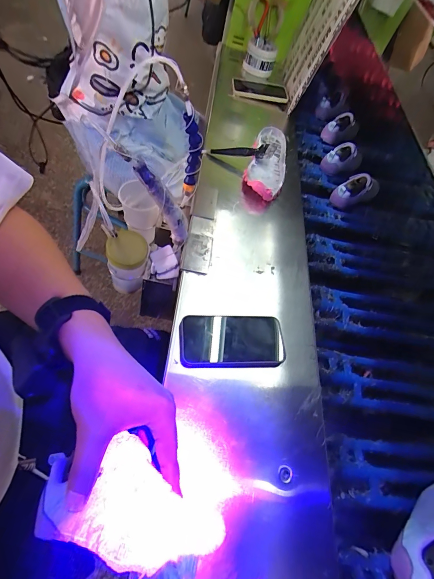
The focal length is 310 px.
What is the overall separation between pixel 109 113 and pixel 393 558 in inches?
38.29

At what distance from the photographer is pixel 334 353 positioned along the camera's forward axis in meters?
0.571

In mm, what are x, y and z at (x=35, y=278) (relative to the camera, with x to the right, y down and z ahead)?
(-196, -12, 332)

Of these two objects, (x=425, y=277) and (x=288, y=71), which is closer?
(x=425, y=277)

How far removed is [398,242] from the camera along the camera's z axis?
2.548 ft

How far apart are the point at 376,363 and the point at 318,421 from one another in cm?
20.5

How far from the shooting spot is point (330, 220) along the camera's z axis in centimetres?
78.1

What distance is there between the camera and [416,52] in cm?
102.7

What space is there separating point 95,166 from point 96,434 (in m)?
0.763

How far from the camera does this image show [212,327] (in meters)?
0.479

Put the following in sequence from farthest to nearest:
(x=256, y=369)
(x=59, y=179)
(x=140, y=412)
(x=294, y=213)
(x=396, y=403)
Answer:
1. (x=59, y=179)
2. (x=294, y=213)
3. (x=396, y=403)
4. (x=256, y=369)
5. (x=140, y=412)

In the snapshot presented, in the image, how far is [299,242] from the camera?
0.633 metres

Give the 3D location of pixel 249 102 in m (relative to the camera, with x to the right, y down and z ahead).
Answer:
(0.102, -0.595, 0.975)

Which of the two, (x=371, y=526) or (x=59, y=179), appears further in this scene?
(x=59, y=179)

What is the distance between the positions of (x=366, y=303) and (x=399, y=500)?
1.139 ft

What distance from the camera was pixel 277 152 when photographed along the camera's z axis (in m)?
0.786

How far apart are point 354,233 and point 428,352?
1.016 feet

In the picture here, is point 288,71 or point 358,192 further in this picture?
point 288,71

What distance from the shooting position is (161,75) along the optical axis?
85.6 centimetres

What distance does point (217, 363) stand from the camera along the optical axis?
0.459 meters

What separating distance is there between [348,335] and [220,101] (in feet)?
3.832

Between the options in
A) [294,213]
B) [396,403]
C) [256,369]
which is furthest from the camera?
[294,213]

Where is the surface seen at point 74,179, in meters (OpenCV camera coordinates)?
(-0.767, -0.589, 1.653)
